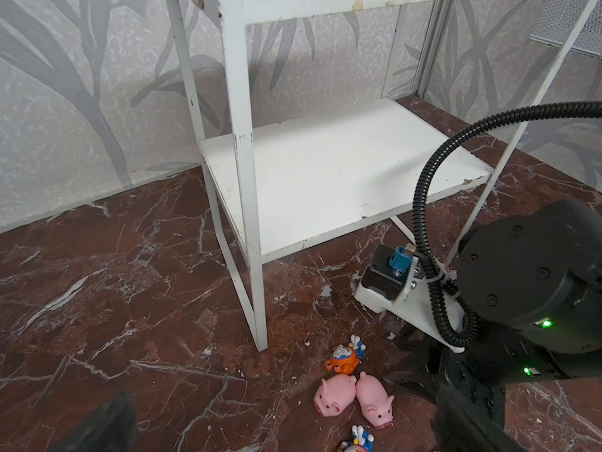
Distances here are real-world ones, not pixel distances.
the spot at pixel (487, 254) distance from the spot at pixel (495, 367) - 10 centimetres
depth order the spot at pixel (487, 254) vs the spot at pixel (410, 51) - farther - The spot at pixel (410, 51)
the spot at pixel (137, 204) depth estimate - 54 centimetres
